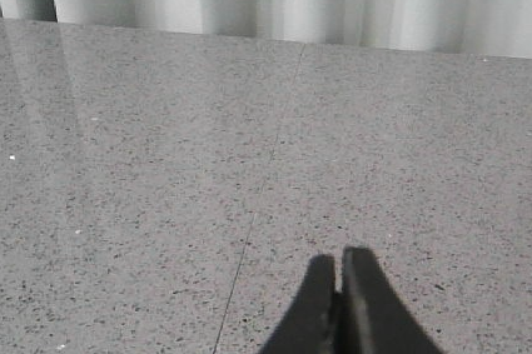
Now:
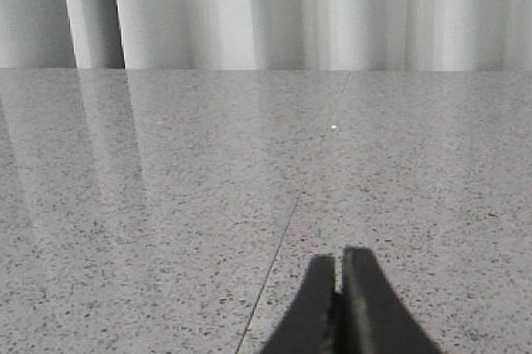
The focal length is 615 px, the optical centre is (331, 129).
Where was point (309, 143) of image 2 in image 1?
[258, 162]
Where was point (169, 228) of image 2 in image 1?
[105, 298]
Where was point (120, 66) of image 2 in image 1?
[52, 19]
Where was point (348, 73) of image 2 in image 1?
[303, 45]
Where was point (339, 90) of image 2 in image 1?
[292, 76]
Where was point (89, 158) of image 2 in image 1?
[17, 177]
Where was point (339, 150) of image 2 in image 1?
[289, 176]
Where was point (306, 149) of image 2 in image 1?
[254, 173]
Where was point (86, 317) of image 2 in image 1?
out of view
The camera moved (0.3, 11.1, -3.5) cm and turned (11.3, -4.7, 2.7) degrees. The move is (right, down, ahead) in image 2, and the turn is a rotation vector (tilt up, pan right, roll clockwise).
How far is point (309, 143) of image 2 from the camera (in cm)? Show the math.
In image 1: (258, 162)
Lens distortion: small
Corrected for the turn = (258, 162) rotated by (-11.3, 4.7, -2.7) degrees = (312, 288)
Shift in y = 288 - 143 = 145 px
Pixels from centre = 288 - 129 = 159 px
Depth = (focal length * move down - pixels from centre * move ahead) / shift = (615 * 11.1 - 159 * (-3.5)) / 145 = (6826.5 - (-556.5)) / 145 = 7383 / 145 = 50.9 cm
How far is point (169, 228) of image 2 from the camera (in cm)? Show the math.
In image 1: (105, 298)
Lens distortion: small
Corrected for the turn = (105, 298) rotated by (-11.3, 4.7, -2.7) degrees = (157, 441)
Shift in y = 441 - 228 = 213 px
Pixels from centre = 441 - 129 = 312 px
Depth = (focal length * move down - pixels from centre * move ahead) / shift = (615 * 11.1 - 312 * (-3.5)) / 213 = (6826.5 - (-1092)) / 213 = 7918.5 / 213 = 37.2 cm
